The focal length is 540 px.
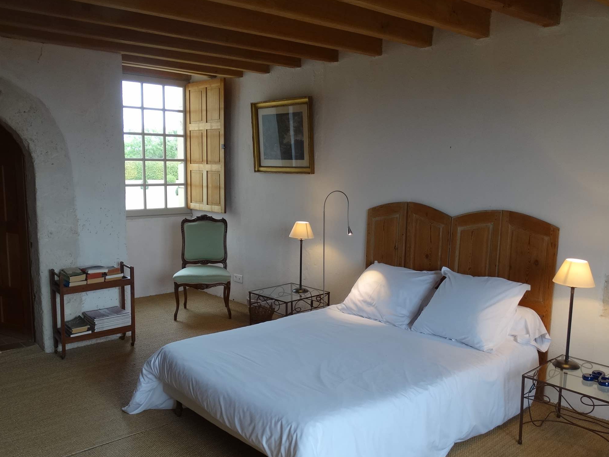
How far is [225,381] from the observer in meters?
2.90

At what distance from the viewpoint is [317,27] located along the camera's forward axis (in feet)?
13.0

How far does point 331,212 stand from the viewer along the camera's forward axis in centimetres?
501

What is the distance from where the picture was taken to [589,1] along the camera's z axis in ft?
10.7

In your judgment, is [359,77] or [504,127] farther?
[359,77]

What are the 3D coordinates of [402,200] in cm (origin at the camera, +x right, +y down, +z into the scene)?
(79, -22, 436)

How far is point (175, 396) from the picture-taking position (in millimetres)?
3372

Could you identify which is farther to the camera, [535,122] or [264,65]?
[264,65]

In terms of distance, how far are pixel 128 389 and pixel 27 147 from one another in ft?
6.76

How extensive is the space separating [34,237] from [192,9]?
2344mm

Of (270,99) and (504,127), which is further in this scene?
(270,99)

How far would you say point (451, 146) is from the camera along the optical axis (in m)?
4.01

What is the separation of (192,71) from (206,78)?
588 millimetres

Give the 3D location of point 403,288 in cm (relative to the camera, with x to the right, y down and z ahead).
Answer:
(72, 44, 394)

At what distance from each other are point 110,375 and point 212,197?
8.61 feet

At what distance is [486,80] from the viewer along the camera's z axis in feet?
12.4

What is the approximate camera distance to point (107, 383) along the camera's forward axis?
3926 millimetres

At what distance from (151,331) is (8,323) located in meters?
1.26

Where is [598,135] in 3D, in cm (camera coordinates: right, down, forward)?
(178, -56, 327)

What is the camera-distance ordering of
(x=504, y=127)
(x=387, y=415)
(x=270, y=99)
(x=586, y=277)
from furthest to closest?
1. (x=270, y=99)
2. (x=504, y=127)
3. (x=586, y=277)
4. (x=387, y=415)

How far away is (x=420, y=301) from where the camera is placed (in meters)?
3.87

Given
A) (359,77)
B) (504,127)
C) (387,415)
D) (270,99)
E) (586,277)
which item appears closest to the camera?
(387,415)

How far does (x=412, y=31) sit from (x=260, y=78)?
209cm
